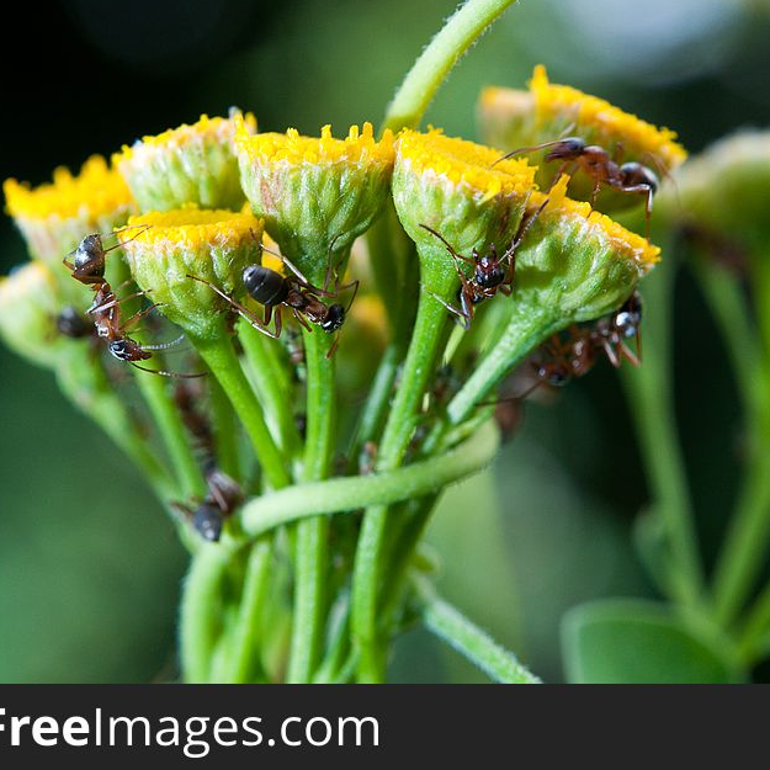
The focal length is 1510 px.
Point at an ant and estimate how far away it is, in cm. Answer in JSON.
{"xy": [287, 298], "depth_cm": 7.5}
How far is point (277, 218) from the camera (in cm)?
7.5
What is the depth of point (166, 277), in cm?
7.3
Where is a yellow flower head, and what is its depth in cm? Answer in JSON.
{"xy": [456, 200], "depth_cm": 7.1}
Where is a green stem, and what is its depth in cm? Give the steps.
Location: (389, 461)
Opposite edges: (360, 675), (430, 295)
Apparent size = √((430 − 360)² + (675 − 295)²) = 386 px
Physical size ≈ 1.9 cm
Depth = focal length × physical size / apparent size = 1510 × 1.9 / 386 = 7.4 cm
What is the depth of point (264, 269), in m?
0.07
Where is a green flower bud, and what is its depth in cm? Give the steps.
Location: (559, 282)
Opposite edges: (451, 418), (609, 218)
Apparent size = √((609 − 451)² + (418 − 218)²) = 255 px
Physical size ≈ 1.3 cm
Depth = focal length × physical size / apparent size = 1510 × 1.3 / 255 = 7.7 cm
